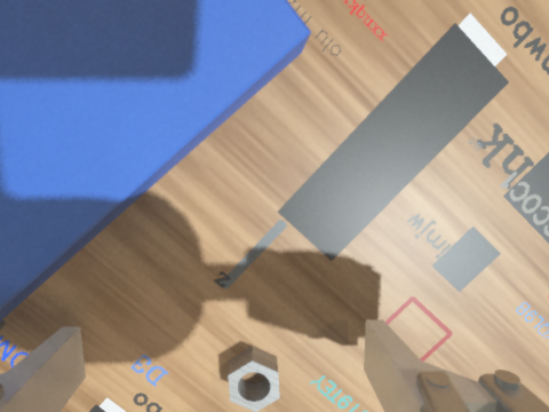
(1) Which way is the point at (x=121, y=324) from the gripper, left or right?
Solution: left
(2) Alignment to the nut seen at (x=249, y=390), two components please: lateral and vertical. (in inches)
Solution: right 0.3 inches, then down 0.8 inches
(3) Relative to the gripper, is the point at (x=333, y=316) on the left?
Solution: no
